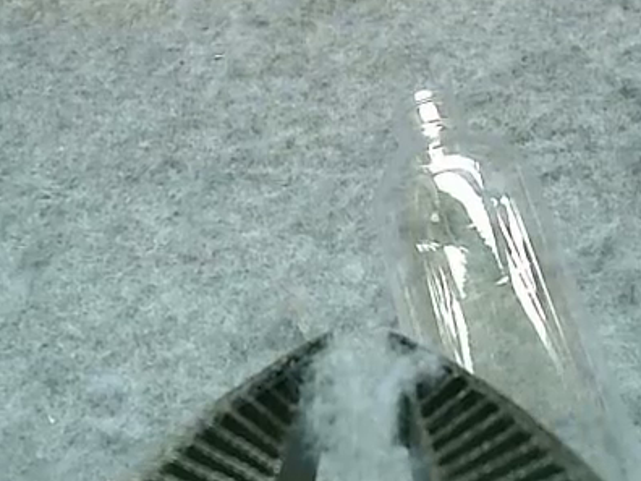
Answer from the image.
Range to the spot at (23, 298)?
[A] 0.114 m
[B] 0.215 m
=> [B] 0.215 m
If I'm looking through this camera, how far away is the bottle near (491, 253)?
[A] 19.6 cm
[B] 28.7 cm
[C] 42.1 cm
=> [A] 19.6 cm
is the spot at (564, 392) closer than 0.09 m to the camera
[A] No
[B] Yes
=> [A] No
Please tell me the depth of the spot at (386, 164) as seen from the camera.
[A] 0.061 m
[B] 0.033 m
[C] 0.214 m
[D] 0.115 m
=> [C] 0.214 m
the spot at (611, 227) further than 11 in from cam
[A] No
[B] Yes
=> [A] No
